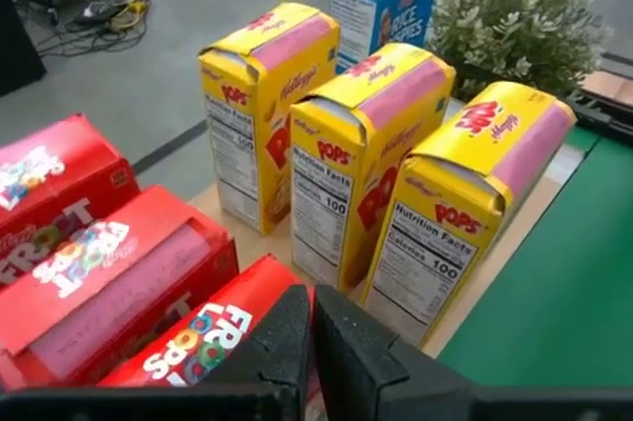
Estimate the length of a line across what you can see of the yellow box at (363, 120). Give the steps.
True size ~ 13.4 cm
Edge pixels: (294, 261), (401, 44)
Size in pixels = sqrt((401 - 294)**2 + (261 - 44)**2) = 242 px
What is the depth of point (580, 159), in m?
0.322
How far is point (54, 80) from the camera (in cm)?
221.9
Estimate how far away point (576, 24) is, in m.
0.338
